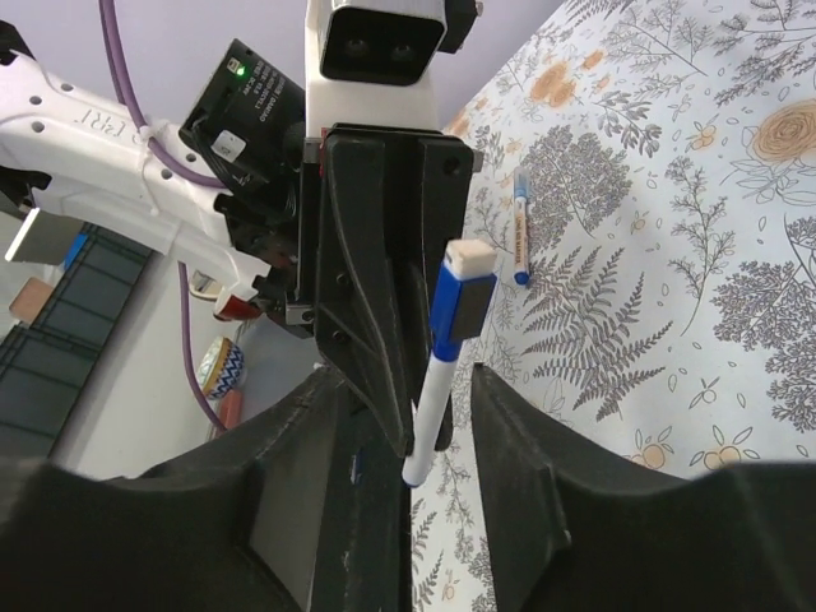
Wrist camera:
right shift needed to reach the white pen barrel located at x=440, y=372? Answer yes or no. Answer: Yes.
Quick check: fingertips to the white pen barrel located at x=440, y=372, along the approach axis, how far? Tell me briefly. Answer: About 0.6 centimetres, forward only.
